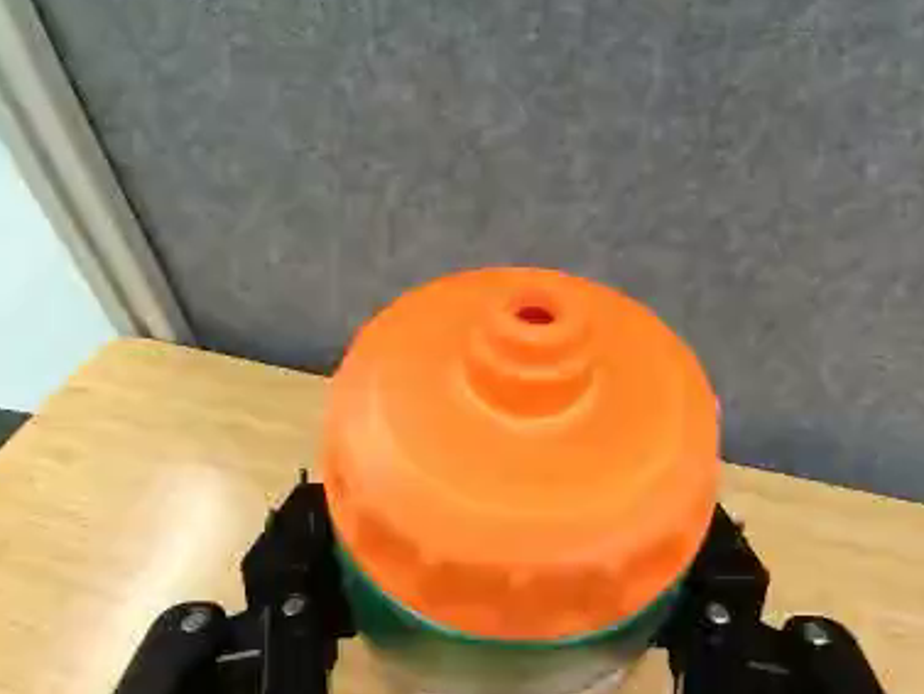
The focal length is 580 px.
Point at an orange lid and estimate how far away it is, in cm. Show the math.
Position in the image: (520, 440)
Opposite edges: (322, 453), (716, 453)
Apparent size = 716 - 322 = 394 px
Actual size ≈ 6.5 cm
Depth = focal length × actual size / apparent size = 580 × 6.5 / 394 = 9.6 cm
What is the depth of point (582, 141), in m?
0.25
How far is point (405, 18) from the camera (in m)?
0.23
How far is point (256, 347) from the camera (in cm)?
39.7
